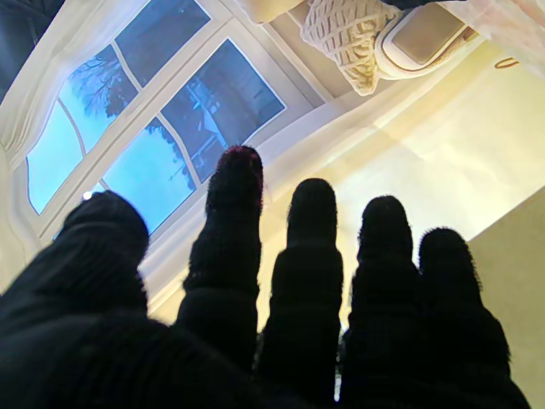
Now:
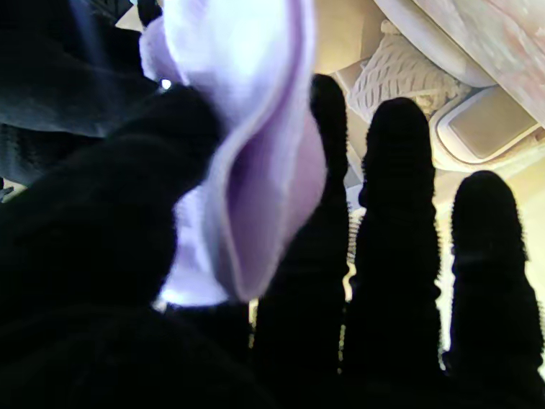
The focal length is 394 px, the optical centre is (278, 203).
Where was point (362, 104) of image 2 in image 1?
[315, 37]
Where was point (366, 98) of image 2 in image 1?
[317, 31]
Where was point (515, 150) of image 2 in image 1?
[448, 51]
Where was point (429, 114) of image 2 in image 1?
[374, 36]
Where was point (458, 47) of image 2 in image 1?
out of view
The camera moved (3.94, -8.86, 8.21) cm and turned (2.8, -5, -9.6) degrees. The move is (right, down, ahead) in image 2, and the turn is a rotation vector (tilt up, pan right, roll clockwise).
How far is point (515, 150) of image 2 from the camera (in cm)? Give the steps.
In image 1: (448, 51)
Lens distortion: small
Corrected for the turn = (448, 51) rotated by (-2.8, 5, 9.6) degrees = (510, 100)
Disparity in y = 100 - 150 = -50 px
Pixels from centre = 100 - 203 = -103 px
Depth = (focal length × move down - pixels from centre × move ahead) / disparity = (394 × (-8.86) - (-103) × 8.21) / (-50) = (-3490.84 - (-845.63)) / (-50) = -2645.21 / (-50) = 52.9 cm
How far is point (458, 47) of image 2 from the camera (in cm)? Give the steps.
In image 1: out of view, so can't triangulate
Depth by eye ≈ 60.3 cm
